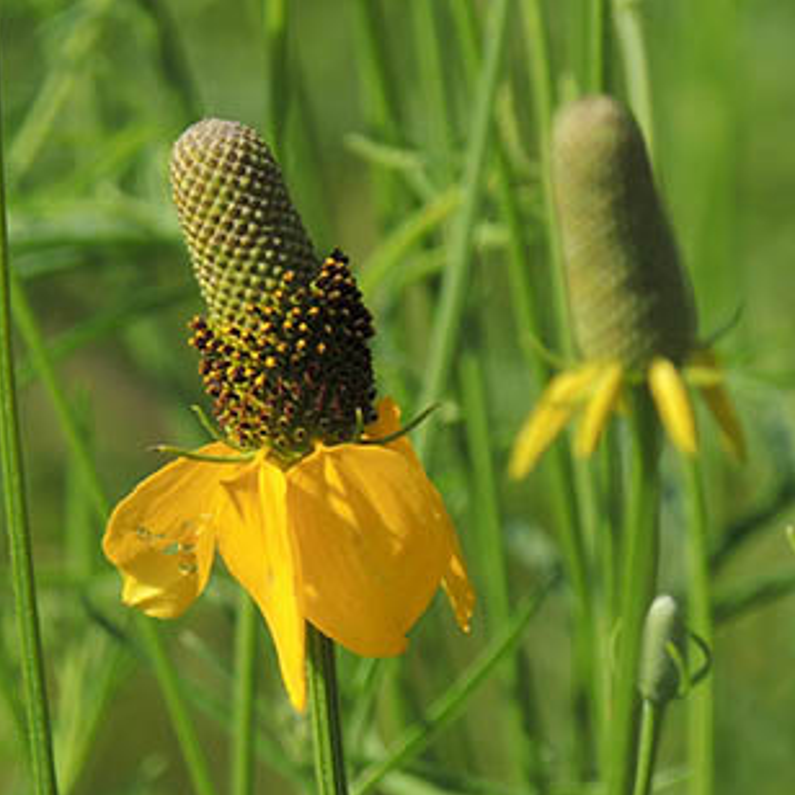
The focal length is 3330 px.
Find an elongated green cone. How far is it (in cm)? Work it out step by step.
Pixel: (269, 300)
Opposite edges: (205, 120), (316, 442)
Span in the image = √((316 − 205)² + (442 − 120)²) = 341 px
Physical span ≈ 2.9 cm
Depth = focal length × physical span / span in the image = 3330 × 2.9 / 341 = 28.3 cm
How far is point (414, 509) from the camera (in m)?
0.275
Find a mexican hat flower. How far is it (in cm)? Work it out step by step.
Pixel: (282, 434)
Opposite edges: (220, 120), (303, 708)
Span in the image = √((303 − 220)² + (708 − 120)²) = 594 px
Physical span ≈ 5.1 cm
Depth = focal length × physical span / span in the image = 3330 × 5.1 / 594 = 28.6 cm
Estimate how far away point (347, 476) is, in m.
0.282
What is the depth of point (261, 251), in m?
0.282
